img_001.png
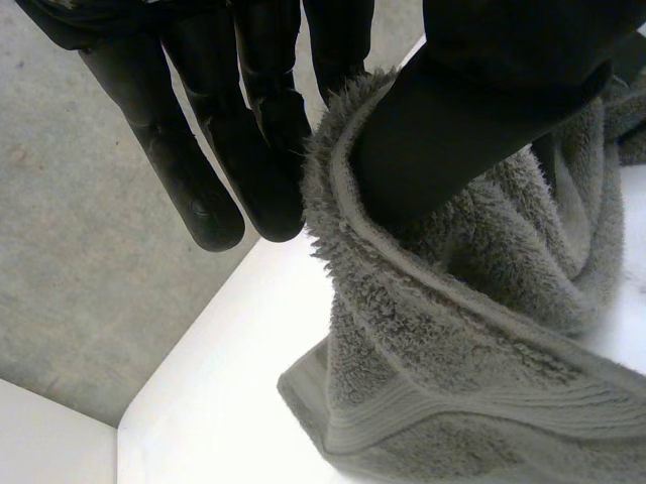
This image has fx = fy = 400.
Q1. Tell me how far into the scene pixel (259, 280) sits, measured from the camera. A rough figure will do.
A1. Somewhere near 70 cm.

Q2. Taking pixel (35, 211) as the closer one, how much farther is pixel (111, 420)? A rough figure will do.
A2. Roughly 10 cm farther from the camera.

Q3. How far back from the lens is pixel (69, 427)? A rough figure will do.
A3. It's roughly 66 cm from the lens.

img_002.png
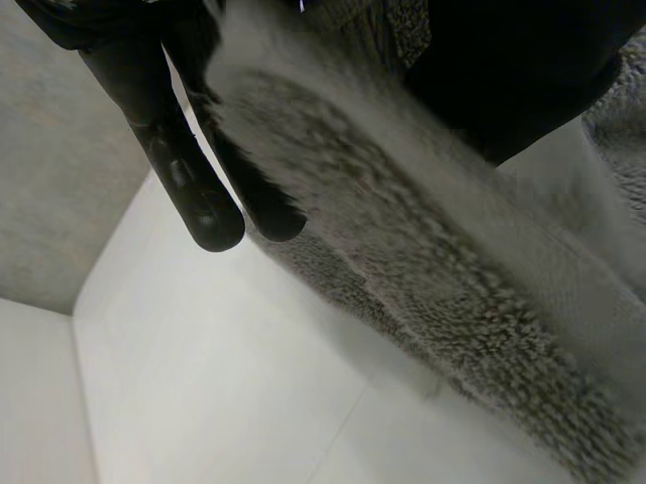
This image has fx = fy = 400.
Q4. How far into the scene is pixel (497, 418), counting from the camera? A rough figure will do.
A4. 15 cm from the camera.

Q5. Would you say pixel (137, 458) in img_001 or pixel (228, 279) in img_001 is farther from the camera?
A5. Pixel (228, 279) in img_001 is deeper.

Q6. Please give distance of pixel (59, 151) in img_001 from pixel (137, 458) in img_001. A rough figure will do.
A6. Approximately 51 cm.

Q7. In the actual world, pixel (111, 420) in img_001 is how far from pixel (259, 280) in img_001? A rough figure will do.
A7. About 41 cm.

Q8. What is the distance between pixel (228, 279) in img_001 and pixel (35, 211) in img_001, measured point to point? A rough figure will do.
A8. Approximately 35 cm.

